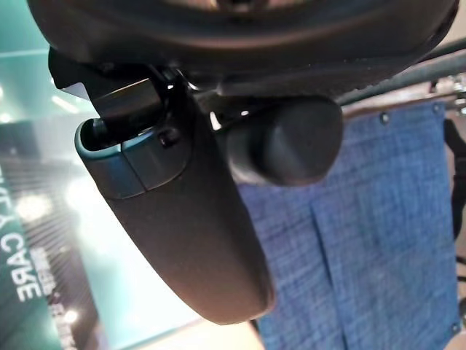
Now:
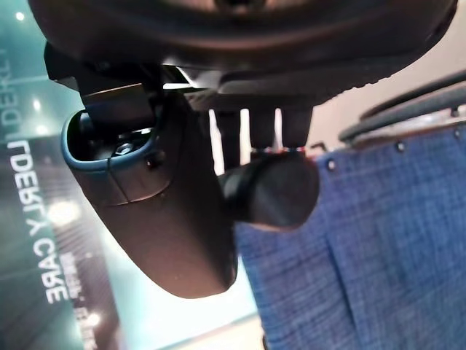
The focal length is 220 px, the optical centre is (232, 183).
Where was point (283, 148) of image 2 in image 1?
hidden
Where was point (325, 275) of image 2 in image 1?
[308, 241]
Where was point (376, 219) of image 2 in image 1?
[357, 188]
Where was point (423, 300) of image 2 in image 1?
[393, 262]
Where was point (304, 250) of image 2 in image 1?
[290, 217]
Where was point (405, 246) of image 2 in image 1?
[381, 214]
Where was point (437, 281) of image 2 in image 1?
[406, 245]
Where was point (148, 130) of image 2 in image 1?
moved
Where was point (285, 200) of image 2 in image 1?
moved
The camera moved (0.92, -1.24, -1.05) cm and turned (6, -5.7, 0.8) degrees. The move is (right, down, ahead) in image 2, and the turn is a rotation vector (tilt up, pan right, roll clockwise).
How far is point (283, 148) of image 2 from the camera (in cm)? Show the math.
Match in image 1: hidden, so can't triangulate
Estimated depth: about 13.9 cm
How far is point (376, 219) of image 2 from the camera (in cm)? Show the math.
Match in image 1: (357, 188)
Lens distortion: small
Without the rotation = (357, 188) rotated by (-6, 5.7, -0.8) degrees = (389, 210)
Disparity in x = 389 - 376 = 13 px
Pixels from centre = 389 - 232 = 157 px
Depth = (focal length * move right - pixels from centre * move ahead) / disparity = (220 * 0.92 - 157 * (-1.05)) / 13 = (202.4 - (-164.85)) / 13 = 367.25 / 13 = 28.2 cm
